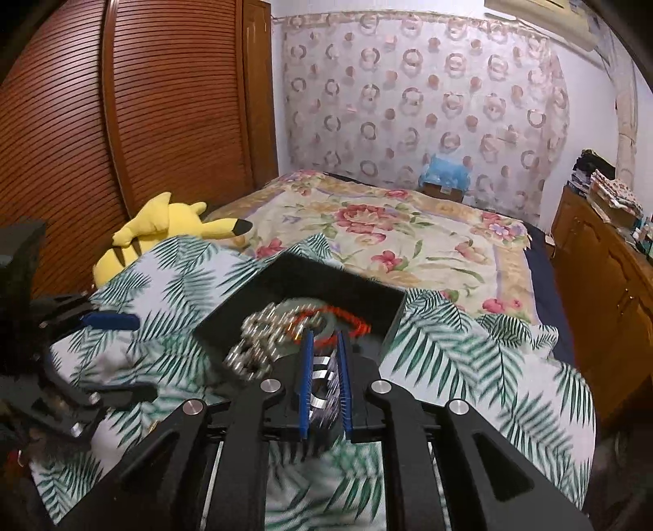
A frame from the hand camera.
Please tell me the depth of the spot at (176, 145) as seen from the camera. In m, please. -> Approx. 0.811 m.
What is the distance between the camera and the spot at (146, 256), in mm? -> Approx. 359 mm.
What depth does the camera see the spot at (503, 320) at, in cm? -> Approx. 48.2 cm.
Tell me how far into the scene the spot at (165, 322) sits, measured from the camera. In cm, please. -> Approx. 25.1 cm.
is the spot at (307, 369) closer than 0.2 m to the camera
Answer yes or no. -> Yes.
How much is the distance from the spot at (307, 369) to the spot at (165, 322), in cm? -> Approx. 24.3 cm.
